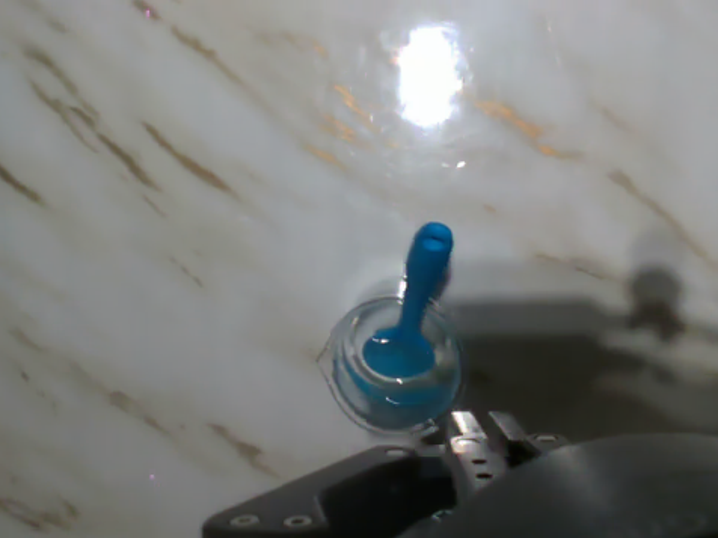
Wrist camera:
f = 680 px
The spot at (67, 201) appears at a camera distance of 44 cm.
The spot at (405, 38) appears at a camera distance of 40 cm.
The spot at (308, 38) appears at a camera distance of 41 cm.
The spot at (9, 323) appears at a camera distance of 45 cm.
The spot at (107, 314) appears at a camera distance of 44 cm.
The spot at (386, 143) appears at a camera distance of 41 cm.
